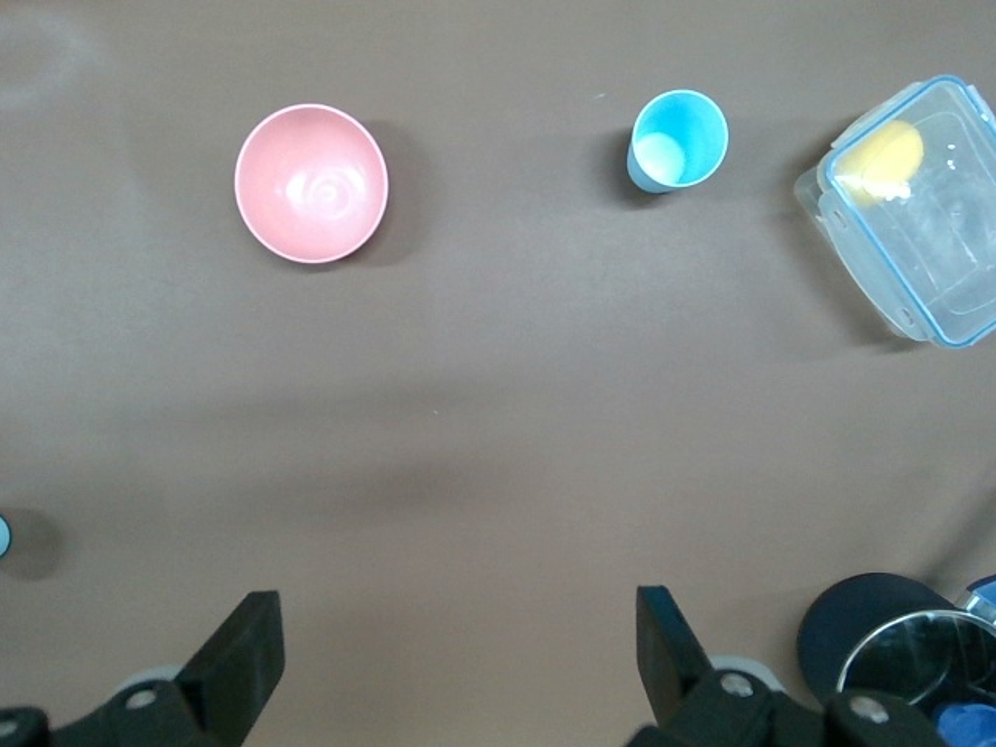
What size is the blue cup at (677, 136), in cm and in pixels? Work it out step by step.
Real span ≈ 8.8 cm
Edges: (677, 91), (677, 189)
Span in the image = 189 - 91 = 98 px
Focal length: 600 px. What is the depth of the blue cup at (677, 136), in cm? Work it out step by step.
Depth = focal length · real span / span in the image = 600 · 8.8 / 98 = 53.9 cm
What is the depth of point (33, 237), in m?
0.584
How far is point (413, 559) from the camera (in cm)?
60.7
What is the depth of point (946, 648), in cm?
53.9
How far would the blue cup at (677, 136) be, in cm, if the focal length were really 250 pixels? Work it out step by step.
Depth = focal length · real span / span in the image = 250 · 8.8 / 98 = 22.4 cm
